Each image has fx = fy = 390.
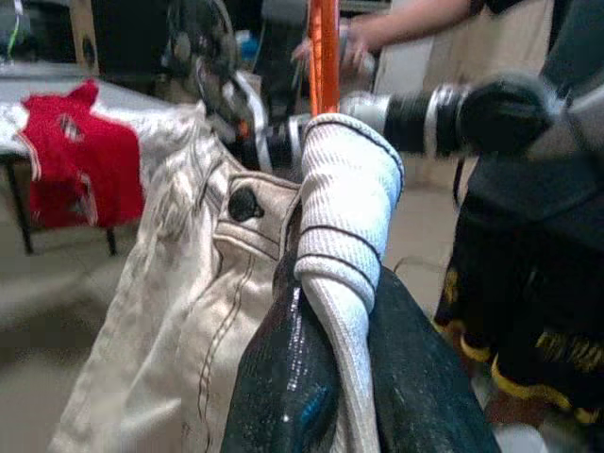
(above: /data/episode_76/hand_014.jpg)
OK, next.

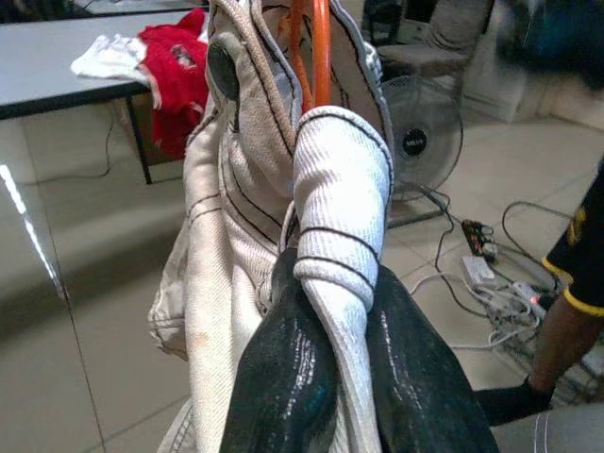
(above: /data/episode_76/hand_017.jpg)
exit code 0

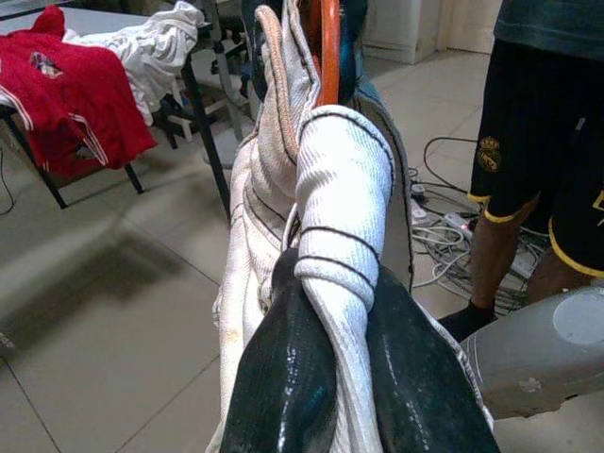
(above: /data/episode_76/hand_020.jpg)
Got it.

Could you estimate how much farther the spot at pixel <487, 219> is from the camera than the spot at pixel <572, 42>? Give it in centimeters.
Relative to the spot at pixel <572, 42>, the spot at pixel <487, 219> is further back by 26.3cm.
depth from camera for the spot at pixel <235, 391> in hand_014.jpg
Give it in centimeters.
The camera sees the spot at pixel <235, 391> in hand_014.jpg at a depth of 6.6cm.
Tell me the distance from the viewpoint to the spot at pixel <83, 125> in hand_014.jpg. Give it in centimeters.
Along the camera's viewing axis, the spot at pixel <83, 125> in hand_014.jpg is 77.4cm out.
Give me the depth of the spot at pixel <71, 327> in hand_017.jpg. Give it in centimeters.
The depth of the spot at pixel <71, 327> in hand_017.jpg is 101.6cm.
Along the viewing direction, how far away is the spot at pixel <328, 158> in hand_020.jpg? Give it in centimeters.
Relative to the camera, the spot at pixel <328, 158> in hand_020.jpg sits at a depth of 7.6cm.
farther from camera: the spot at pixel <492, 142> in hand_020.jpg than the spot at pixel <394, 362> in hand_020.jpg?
yes
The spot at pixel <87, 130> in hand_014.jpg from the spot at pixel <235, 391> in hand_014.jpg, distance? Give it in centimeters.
The distance from the spot at pixel <87, 130> in hand_014.jpg to the spot at pixel <235, 391> in hand_014.jpg is 85.5cm.
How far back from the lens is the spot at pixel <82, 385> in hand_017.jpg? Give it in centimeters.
Relative to the camera, the spot at pixel <82, 385> in hand_017.jpg sits at a depth of 90.9cm.
